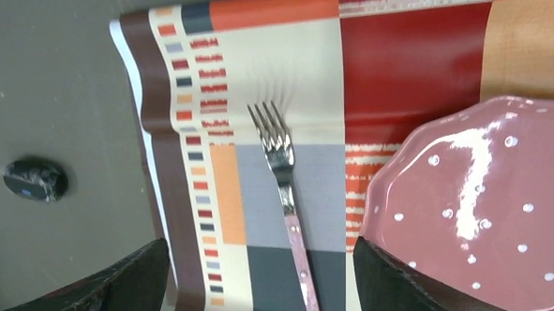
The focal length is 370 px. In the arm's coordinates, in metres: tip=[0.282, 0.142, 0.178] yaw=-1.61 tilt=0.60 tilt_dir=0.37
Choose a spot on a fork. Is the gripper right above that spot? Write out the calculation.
Fork: at (285, 209)
Spot straight below the gripper: (317, 160)
Offset right in the image ≈ -0.025 m
Offset up in the image ≈ -0.044 m
Image right, in the arm's axes = (cos(yaw), sin(yaw)) = (cos(-1.61), sin(-1.61)) = (-0.039, -0.999)
Image up, in the arm's axes = (-sin(yaw), cos(yaw)) = (0.999, -0.039)
Move = offset right × image right + offset up × image up = -0.025 × (-0.039, -0.999) + (-0.044) × (0.999, -0.039) = (-0.043, 0.027) m
Target = tip + move = (0.282, 0.142) + (-0.043, 0.027) = (0.239, 0.169) m
Distance to move = √((-0.043)² + 0.027²) = 0.051 m
Lined up (within 0.02 m)? 0.051 ≥ 0.02, so no
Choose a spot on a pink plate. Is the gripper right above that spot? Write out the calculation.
Pink plate: at (477, 214)
Spot straight below the gripper: (317, 160)
Offset right in the image ≈ 0.123 m
Offset up in the image ≈ -0.030 m
Image right, in the arm's axes = (cos(yaw), sin(yaw)) = (cos(-1.61), sin(-1.61)) = (-0.039, -0.999)
Image up, in the arm's axes = (-sin(yaw), cos(yaw)) = (0.999, -0.039)
Move = offset right × image right + offset up × image up = 0.123 × (-0.039, -0.999) + (-0.030) × (0.999, -0.039) = (-0.035, -0.122) m
Target = tip + move = (0.282, 0.142) + (-0.035, -0.122) = (0.247, 0.020) m
Distance to move = √((-0.035)² + (-0.122)²) = 0.127 m
Lined up (within 0.02 m)? 0.127 ≥ 0.02, so no
